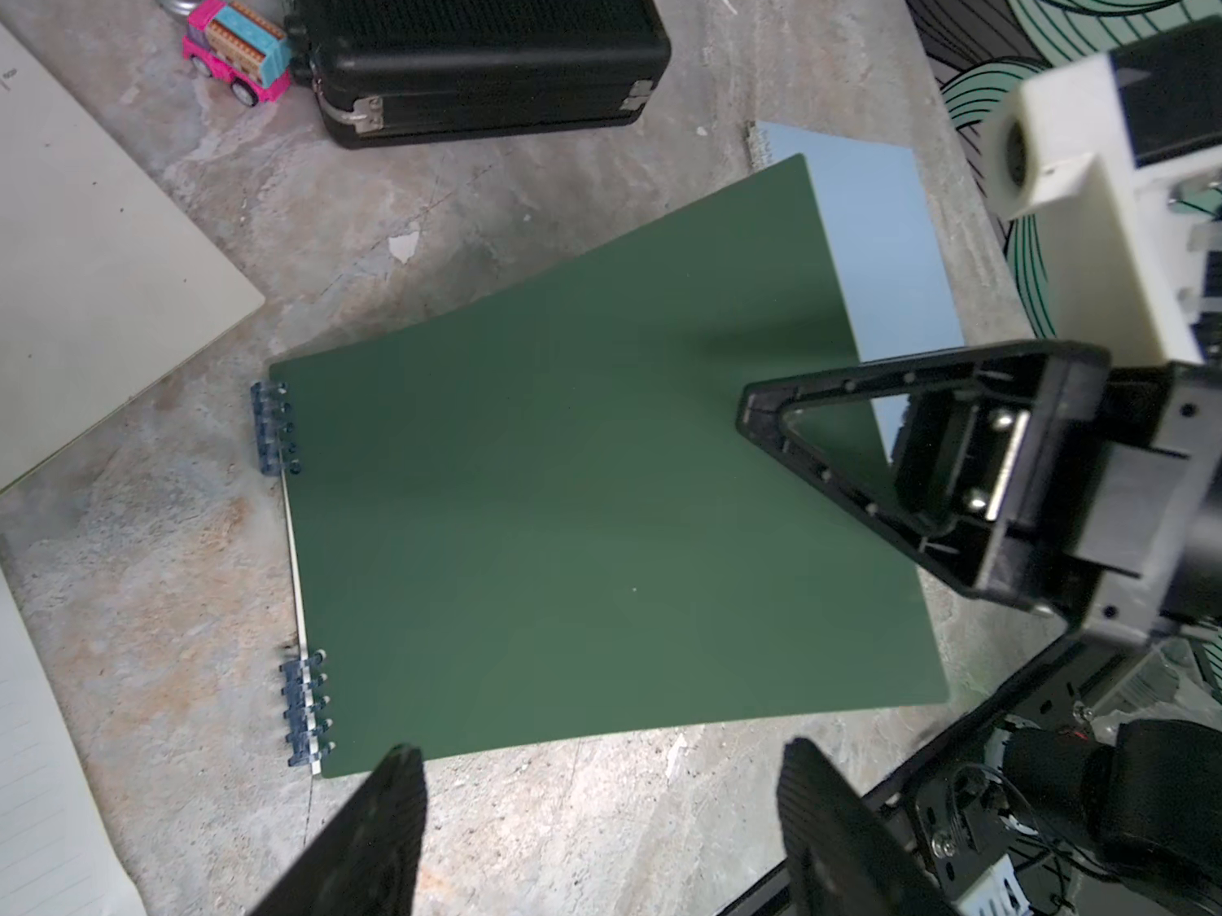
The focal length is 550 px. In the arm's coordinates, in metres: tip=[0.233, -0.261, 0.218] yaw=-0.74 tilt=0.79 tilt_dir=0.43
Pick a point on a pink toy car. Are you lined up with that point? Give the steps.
Pink toy car: at (234, 46)
Where the gripper would land, going straight down: (474, 666)
Offset right in the picture ≈ -0.127 m
Offset up in the picture ≈ 0.274 m
Picture right, in the arm's axes = (cos(yaw), sin(yaw)) = (cos(-0.74), sin(-0.74)) = (0.738, -0.674)
Picture up, in the arm's axes = (-sin(yaw), cos(yaw)) = (0.674, 0.738)
Move = offset right × picture right + offset up × picture up = -0.127 × (0.738, -0.674) + 0.274 × (0.674, 0.738) = (0.091, 0.288) m
Goal = tip + move = (0.233, -0.261) + (0.091, 0.288) = (0.324, 0.027) m
Length of the move = √(0.091² + 0.288²) = 0.302 m
Lined up (within 0.02 m)? 0.302 ≥ 0.02, so no
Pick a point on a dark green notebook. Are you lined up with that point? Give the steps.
Dark green notebook: at (566, 566)
Where the gripper would land, going straight down: (474, 666)
Offset right in the picture ≈ 0.028 m
Offset up in the picture ≈ 0.036 m
Picture right, in the arm's axes = (cos(yaw), sin(yaw)) = (cos(-0.74), sin(-0.74)) = (0.738, -0.674)
Picture up, in the arm's axes = (-sin(yaw), cos(yaw)) = (0.674, 0.738)
Move = offset right × picture right + offset up × picture up = 0.028 × (0.738, -0.674) + 0.036 × (0.674, 0.738) = (0.045, 0.008) m
Goal = tip + move = (0.233, -0.261) + (0.045, 0.008) = (0.278, -0.253) m
Length of the move = √(0.045² + 0.008²) = 0.046 m
Lined up (within 0.02 m)? 0.046 ≥ 0.02, so no
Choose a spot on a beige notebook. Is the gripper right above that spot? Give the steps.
Beige notebook: at (28, 284)
Where the gripper would land, going straight down: (474, 666)
Offset right in the picture ≈ -0.200 m
Offset up in the picture ≈ 0.157 m
Picture right, in the arm's axes = (cos(yaw), sin(yaw)) = (cos(-0.74), sin(-0.74)) = (0.738, -0.674)
Picture up, in the arm's axes = (-sin(yaw), cos(yaw)) = (0.674, 0.738)
Move = offset right × picture right + offset up × picture up = -0.200 × (0.738, -0.674) + 0.157 × (0.674, 0.738) = (-0.042, 0.251) m
Goal = tip + move = (0.233, -0.261) + (-0.042, 0.251) = (0.191, -0.010) m
Length of the move = √((-0.042)² + 0.251²) = 0.254 m
Lined up (within 0.02 m)? 0.254 ≥ 0.02, so no
